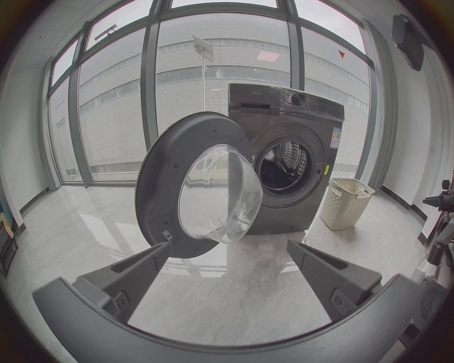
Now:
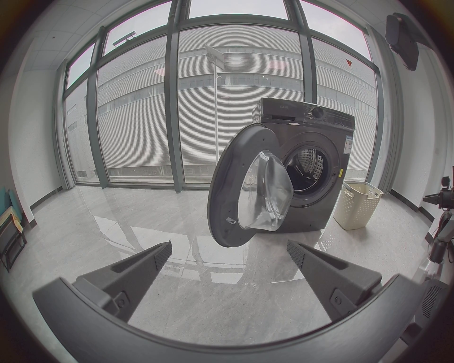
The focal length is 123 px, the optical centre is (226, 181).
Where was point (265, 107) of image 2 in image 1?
[234, 94]
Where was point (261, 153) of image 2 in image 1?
[211, 149]
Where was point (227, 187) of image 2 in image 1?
[155, 195]
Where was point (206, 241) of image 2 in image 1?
hidden
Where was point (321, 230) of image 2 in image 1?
[306, 231]
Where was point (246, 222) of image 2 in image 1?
[197, 232]
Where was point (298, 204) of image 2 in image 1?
[276, 204]
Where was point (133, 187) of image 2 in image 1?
[115, 185]
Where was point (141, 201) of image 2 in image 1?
[121, 200]
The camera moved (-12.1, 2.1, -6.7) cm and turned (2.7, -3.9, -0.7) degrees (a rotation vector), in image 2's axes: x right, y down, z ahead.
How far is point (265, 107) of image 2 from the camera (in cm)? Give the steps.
Match in image 1: (234, 94)
Lens distortion: too large to triangulate
Estimated depth: about 49.6 cm
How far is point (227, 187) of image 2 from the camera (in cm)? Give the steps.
Match in image 1: (155, 195)
Lens distortion: too large to triangulate
Estimated depth: about 28.1 cm
